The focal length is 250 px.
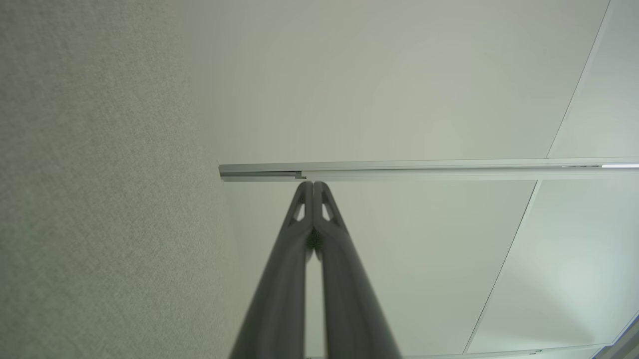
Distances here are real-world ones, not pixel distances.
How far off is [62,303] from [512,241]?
1030 mm

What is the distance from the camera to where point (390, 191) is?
71.8 cm

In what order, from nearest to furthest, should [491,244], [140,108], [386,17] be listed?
[140,108], [386,17], [491,244]

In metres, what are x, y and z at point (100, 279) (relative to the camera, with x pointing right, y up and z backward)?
(-0.156, -0.076, -0.168)

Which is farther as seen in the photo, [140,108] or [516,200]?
[516,200]

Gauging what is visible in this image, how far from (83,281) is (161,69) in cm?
20.0

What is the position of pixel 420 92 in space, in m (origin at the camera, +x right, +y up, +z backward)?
(0.255, 0.203, -0.609)

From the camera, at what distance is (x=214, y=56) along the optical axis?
1.932ft

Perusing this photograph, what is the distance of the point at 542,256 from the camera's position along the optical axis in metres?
0.799

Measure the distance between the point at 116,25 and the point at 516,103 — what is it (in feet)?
2.619

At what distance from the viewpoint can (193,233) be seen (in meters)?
0.301

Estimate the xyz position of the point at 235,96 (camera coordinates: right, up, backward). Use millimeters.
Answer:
(-213, 196, -621)

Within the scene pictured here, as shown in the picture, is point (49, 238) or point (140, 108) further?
point (140, 108)

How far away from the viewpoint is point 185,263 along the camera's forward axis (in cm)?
27.7

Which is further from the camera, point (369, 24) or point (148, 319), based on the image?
point (369, 24)

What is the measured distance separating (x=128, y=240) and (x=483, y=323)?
1.219 m

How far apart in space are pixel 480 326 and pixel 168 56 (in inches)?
50.75

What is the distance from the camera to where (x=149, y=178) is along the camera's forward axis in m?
0.223

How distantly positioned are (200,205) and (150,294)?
0.126 meters

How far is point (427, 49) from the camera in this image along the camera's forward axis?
1.871 ft

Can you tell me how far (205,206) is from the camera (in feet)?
1.110

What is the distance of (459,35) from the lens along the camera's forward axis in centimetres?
55.2

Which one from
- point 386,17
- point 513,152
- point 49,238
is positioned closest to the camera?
point 49,238
